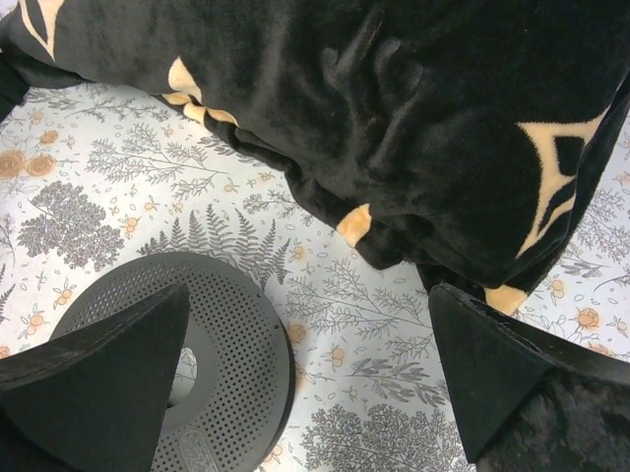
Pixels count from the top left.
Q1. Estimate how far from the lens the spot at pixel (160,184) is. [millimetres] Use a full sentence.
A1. The spot at pixel (160,184) lies at roughly 469 mm from the camera.

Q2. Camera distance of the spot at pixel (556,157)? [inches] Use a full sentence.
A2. The spot at pixel (556,157) lies at roughly 11.9 in from the camera.

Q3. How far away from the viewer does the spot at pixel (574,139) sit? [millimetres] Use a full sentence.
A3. The camera is separated from the spot at pixel (574,139) by 302 mm.

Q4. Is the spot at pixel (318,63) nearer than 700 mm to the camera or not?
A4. Yes

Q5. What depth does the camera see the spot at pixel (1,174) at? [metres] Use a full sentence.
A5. From the lens, the spot at pixel (1,174) is about 0.483 m away.

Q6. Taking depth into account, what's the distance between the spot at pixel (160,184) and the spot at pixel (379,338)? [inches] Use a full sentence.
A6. The distance of the spot at pixel (160,184) from the spot at pixel (379,338) is about 11.3 in.

